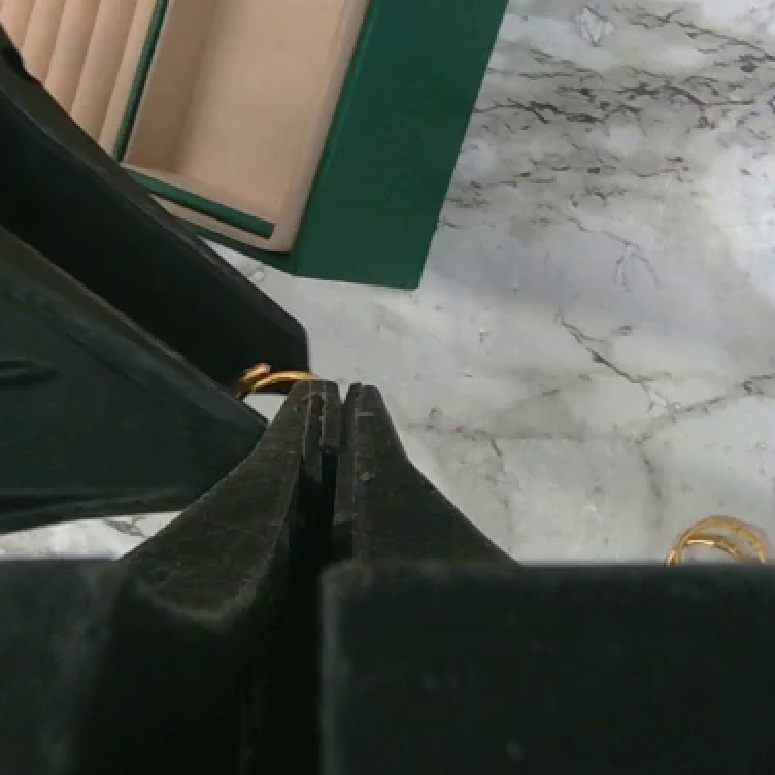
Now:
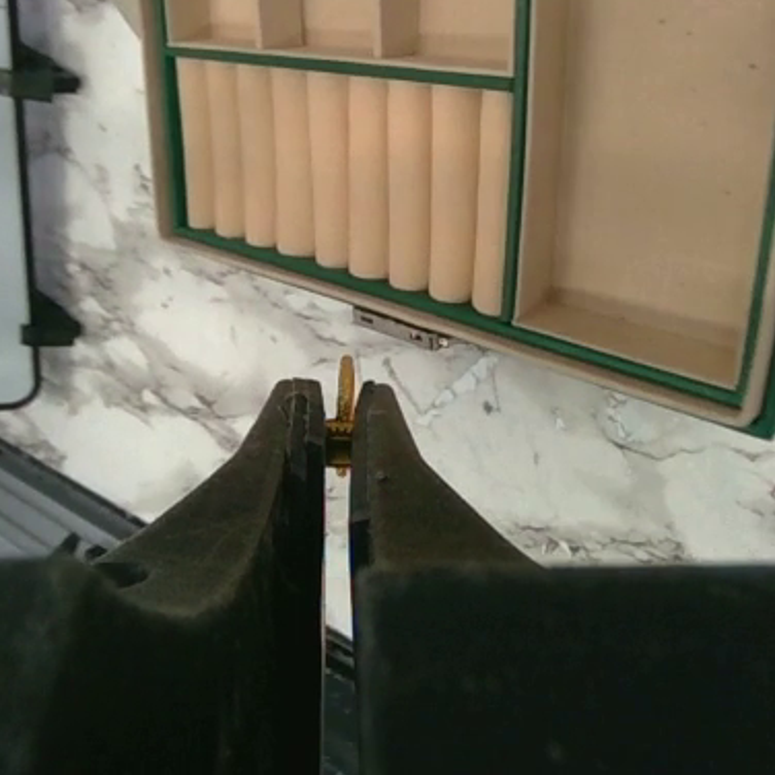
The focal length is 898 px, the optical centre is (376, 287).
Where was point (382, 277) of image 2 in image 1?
hidden
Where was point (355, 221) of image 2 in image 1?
hidden
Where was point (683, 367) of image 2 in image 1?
[245, 208]
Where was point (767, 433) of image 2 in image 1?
[293, 267]
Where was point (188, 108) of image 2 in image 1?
out of view
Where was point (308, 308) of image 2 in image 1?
out of view
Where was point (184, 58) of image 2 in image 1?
out of view
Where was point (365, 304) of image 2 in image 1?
hidden
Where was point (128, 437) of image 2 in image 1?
out of view
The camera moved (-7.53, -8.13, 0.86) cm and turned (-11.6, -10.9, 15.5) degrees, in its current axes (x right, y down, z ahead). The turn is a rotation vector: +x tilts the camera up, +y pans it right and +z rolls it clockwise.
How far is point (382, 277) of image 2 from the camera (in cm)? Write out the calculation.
In image 1: hidden, so can't triangulate
Depth by eye ≈ 27.6 cm
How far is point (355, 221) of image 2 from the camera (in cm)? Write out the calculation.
In image 1: hidden, so can't triangulate
Depth by eye ≈ 27.6 cm
